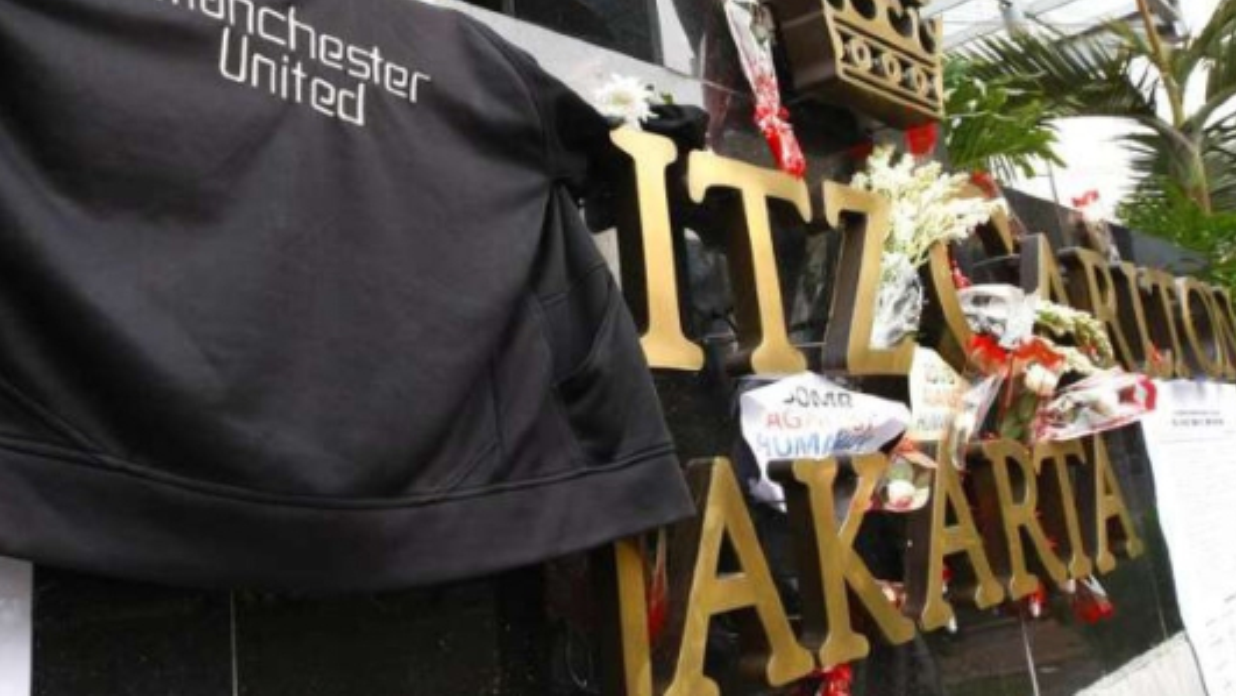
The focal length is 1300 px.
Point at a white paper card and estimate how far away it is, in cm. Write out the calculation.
Location: (813, 424)
Edges: (743, 436), (906, 410)
Size in pixels = sqrt((906 - 743)^2 + (436 - 410)^2) = 165 px
Actual size: about 27.6 cm
Depth = focal length * actual size / size in pixels = 1300 * 27.6 / 165 = 217.5 cm
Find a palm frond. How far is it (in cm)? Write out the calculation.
Location: (1069, 73)
Edges: (969, 52), (1153, 91)
Size in pixels = sqrt((1153 - 969)^2 + (91 - 52)^2) = 188 px
Actual size: about 70.9 cm
Depth = focal length * actual size / size in pixels = 1300 * 70.9 / 188 = 490.3 cm
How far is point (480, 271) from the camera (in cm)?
168.6
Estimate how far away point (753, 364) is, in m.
2.12
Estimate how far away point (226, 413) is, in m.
1.43
